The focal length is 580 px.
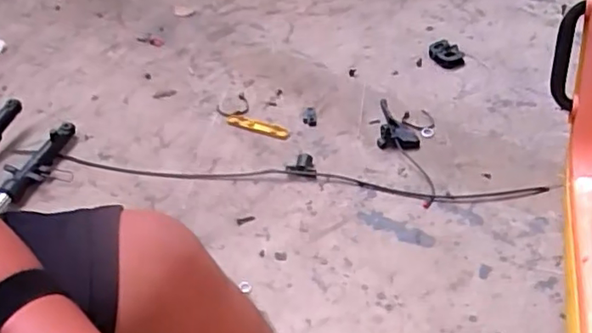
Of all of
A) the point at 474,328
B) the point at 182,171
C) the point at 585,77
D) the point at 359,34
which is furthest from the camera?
the point at 359,34

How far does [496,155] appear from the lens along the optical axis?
1.176 meters

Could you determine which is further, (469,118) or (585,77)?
(469,118)

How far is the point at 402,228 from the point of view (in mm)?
1060

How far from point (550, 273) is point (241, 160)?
629mm

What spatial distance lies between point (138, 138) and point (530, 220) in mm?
831

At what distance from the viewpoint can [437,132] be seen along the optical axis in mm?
1209

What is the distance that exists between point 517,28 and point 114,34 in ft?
3.479

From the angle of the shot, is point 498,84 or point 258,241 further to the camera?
point 498,84

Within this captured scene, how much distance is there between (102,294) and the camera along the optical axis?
38.7cm

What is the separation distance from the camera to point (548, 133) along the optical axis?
1198 mm

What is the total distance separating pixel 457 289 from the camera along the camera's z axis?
0.966m

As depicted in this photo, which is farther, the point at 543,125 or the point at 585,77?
the point at 543,125

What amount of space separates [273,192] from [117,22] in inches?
30.04

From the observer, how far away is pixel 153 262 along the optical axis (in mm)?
413

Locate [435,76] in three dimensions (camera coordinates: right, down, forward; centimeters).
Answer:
(32.5, -21.1, 135.2)

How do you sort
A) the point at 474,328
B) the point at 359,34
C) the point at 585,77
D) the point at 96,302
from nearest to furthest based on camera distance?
the point at 96,302
the point at 585,77
the point at 474,328
the point at 359,34

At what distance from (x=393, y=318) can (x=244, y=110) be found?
59.6 cm

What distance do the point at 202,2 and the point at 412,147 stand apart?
0.784 m

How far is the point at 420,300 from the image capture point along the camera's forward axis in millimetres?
956

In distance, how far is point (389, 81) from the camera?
4.360ft

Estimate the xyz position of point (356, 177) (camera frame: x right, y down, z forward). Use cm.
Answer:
(12.0, 2.3, 115.6)

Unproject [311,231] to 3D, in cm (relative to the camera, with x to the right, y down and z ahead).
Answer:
(2.8, 12.1, 108.1)
